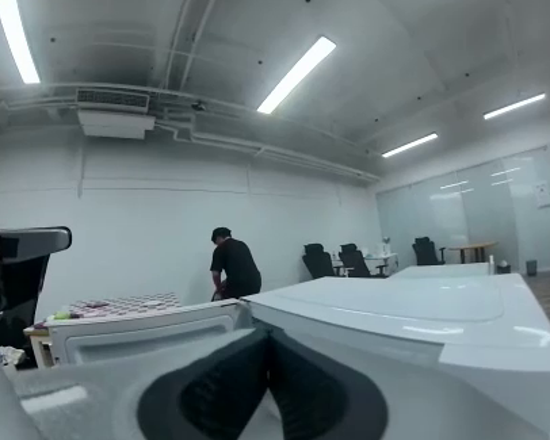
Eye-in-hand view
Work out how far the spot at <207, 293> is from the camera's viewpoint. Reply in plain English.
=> That's 3.09 metres.
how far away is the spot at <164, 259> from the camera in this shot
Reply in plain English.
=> 2.84 metres.
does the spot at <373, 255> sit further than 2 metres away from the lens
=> Yep
